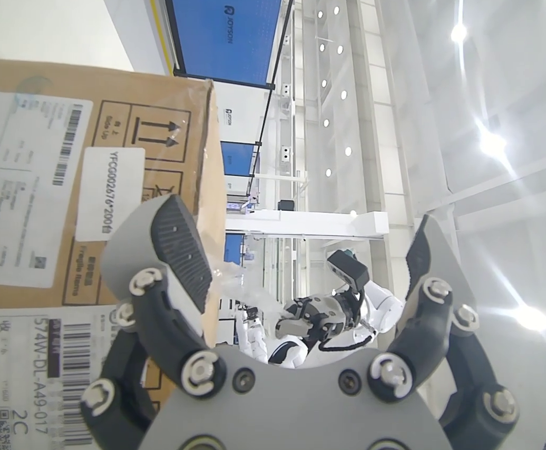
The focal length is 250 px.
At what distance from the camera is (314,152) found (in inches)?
262.95

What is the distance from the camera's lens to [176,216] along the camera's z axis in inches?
4.24

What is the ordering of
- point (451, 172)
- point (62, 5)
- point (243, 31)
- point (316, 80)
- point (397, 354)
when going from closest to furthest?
point (397, 354) → point (62, 5) → point (243, 31) → point (451, 172) → point (316, 80)

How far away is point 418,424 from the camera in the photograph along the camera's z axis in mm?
52

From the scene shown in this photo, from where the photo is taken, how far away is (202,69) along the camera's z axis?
262.7cm

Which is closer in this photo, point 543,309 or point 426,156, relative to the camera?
point 543,309

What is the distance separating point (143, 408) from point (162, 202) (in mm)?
68

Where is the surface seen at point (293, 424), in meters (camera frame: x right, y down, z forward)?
(0.004, 0.042, 0.055)

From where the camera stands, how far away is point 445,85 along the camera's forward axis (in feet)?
11.62

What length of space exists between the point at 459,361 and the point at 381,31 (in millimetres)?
6677

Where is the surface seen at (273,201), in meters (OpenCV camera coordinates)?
(0.023, -0.645, 6.755)

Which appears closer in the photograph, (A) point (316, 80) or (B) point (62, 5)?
(B) point (62, 5)

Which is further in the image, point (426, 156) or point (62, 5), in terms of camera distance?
point (426, 156)

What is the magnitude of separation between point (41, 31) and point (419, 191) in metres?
4.87

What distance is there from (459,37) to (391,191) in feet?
8.60

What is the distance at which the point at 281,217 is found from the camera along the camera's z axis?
5.22 m

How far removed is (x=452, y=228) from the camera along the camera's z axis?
3.57 m

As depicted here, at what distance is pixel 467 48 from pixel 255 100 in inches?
126.66

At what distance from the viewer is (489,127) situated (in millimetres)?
2941

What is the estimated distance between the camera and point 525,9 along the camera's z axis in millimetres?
2280

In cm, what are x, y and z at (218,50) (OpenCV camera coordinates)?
(-54.9, -173.7, 239.6)

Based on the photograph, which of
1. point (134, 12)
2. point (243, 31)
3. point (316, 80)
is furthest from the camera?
point (316, 80)

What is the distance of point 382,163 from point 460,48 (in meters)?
2.12
